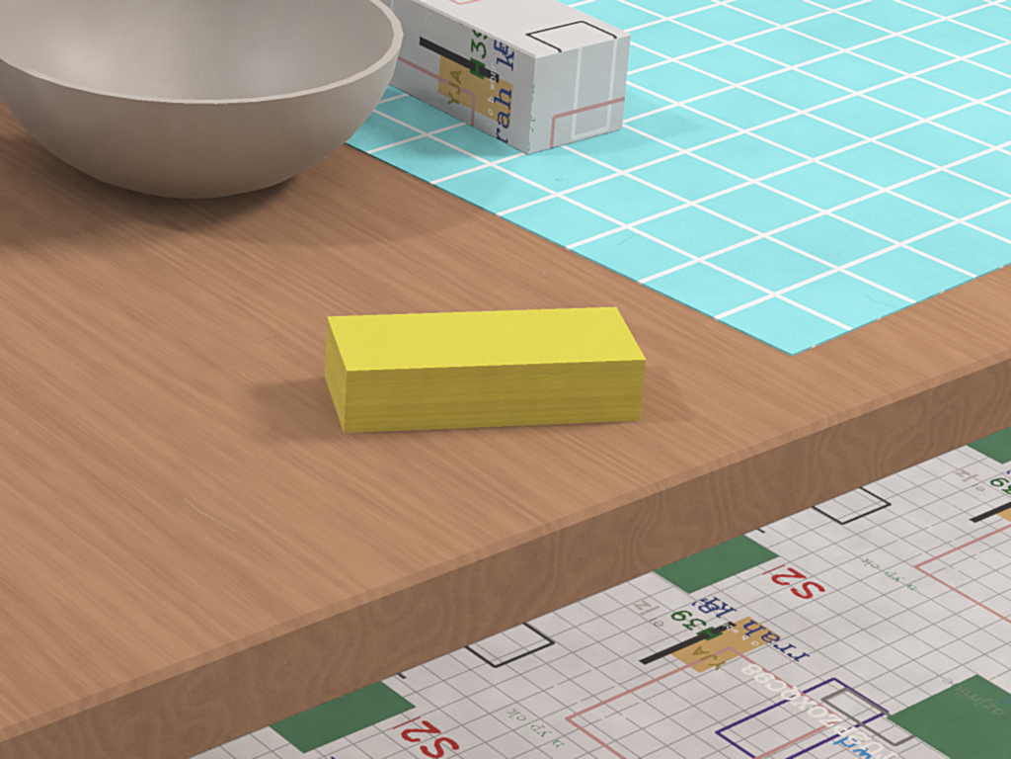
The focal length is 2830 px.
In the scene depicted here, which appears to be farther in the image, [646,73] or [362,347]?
[646,73]

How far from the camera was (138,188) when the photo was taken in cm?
90.6

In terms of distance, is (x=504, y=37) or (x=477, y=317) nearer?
(x=477, y=317)

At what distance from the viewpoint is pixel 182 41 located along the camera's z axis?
3.241ft

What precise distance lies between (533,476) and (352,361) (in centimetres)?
6.0

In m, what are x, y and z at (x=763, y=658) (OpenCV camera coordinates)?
(0.172, 0.186, 1.883)

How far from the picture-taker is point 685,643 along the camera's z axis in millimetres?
1893

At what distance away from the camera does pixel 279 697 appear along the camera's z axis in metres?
0.705

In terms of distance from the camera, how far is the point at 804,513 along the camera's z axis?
2.062m

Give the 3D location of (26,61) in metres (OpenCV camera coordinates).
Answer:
(-0.161, -0.106, 0.950)

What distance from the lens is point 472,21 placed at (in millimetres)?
981

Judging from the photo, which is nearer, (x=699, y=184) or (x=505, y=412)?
(x=505, y=412)

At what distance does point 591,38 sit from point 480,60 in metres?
0.039

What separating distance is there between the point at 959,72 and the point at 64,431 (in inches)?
17.22

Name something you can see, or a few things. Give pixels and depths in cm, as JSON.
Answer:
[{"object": "block", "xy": [483, 369], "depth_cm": 78.7}]

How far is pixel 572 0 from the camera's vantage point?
1116mm

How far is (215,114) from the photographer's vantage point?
2.850 ft

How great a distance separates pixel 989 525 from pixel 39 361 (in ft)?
4.423
